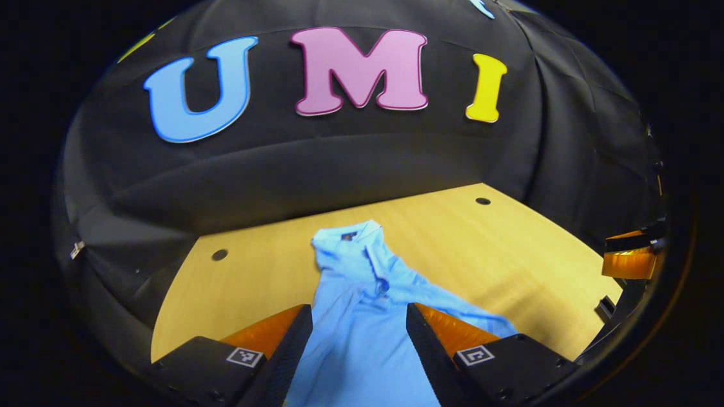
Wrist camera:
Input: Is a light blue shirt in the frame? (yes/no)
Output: yes
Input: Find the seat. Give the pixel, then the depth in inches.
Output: I can't find the seat in this picture.
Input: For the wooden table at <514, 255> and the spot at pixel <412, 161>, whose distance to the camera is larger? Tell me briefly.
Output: The spot at pixel <412, 161> is further away.
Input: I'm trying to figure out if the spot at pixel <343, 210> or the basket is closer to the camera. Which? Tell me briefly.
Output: No basket in view, so I can't say.
